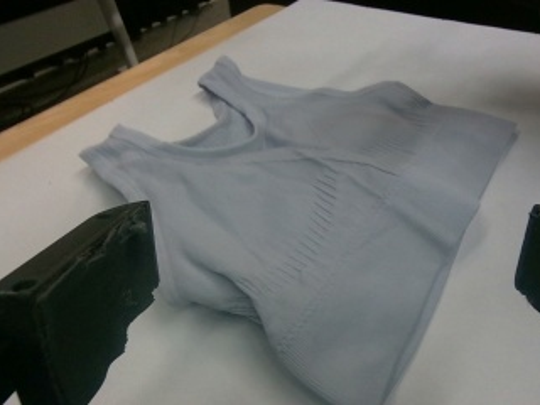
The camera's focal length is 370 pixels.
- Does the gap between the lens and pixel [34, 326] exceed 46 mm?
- yes
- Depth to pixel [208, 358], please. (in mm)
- Depth: 219 mm.
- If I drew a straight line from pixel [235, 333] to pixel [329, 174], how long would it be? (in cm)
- My estimate is 12.3 cm.
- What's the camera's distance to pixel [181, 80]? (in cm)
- 47.4 cm from the camera.
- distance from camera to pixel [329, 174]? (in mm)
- That's 259 mm.
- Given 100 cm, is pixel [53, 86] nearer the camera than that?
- no
